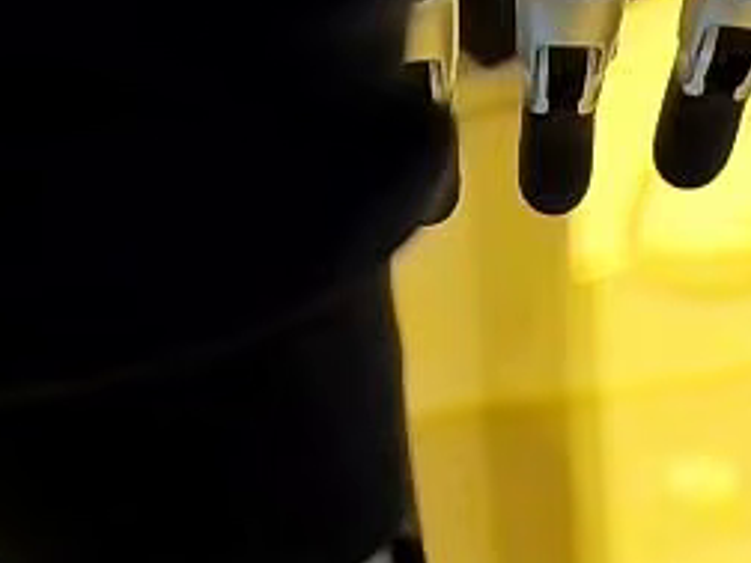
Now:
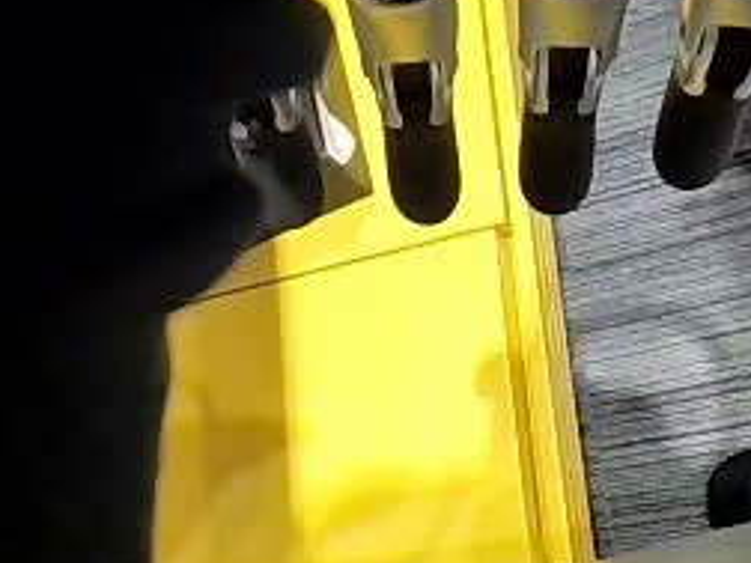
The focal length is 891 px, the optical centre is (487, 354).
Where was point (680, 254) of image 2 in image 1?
out of view
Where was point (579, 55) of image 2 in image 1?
on the gripper
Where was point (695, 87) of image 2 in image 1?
on the gripper
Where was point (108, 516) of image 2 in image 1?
on the gripper
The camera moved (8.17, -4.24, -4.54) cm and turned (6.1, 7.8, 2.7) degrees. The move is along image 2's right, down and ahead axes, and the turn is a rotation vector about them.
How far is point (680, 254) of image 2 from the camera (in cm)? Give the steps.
Match in image 1: out of view, so can't triangulate
Estimated depth: about 58.3 cm
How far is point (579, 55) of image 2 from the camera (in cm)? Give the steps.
Match in image 1: it moves with the camera, so can't triangulate
Estimated depth: about 14.1 cm
